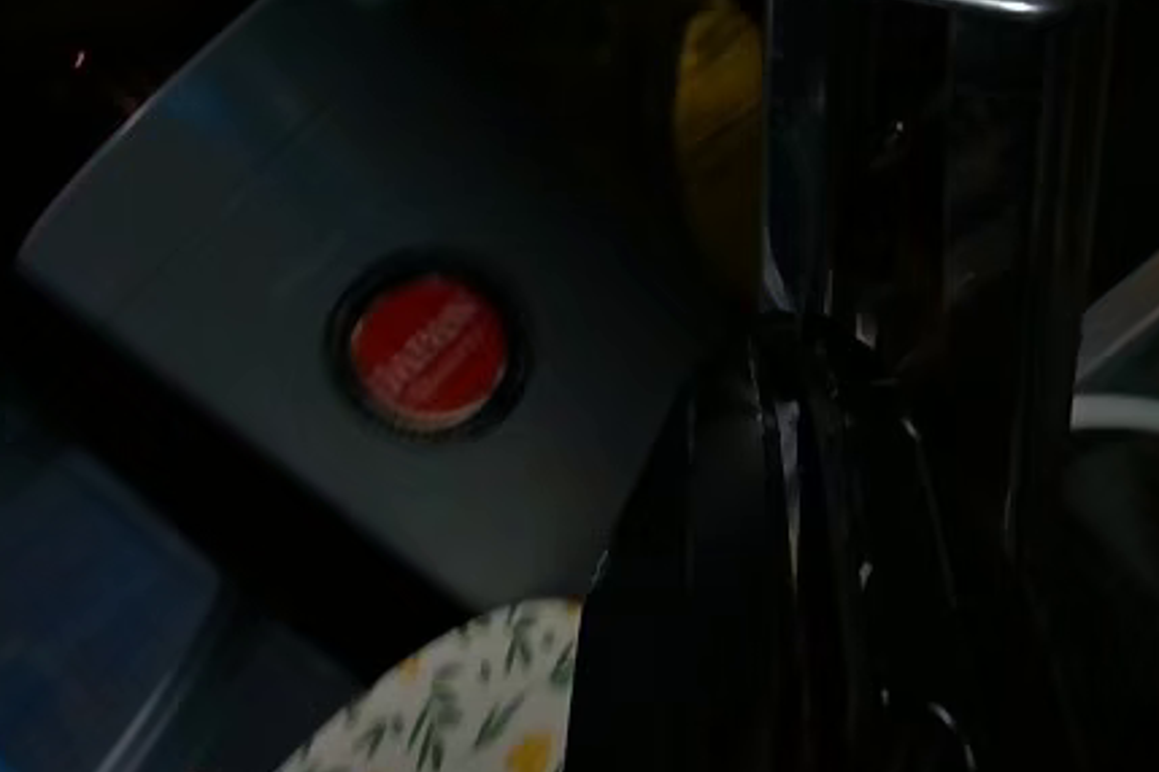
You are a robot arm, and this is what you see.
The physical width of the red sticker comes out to 4 cm.
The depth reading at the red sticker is 27 cm.
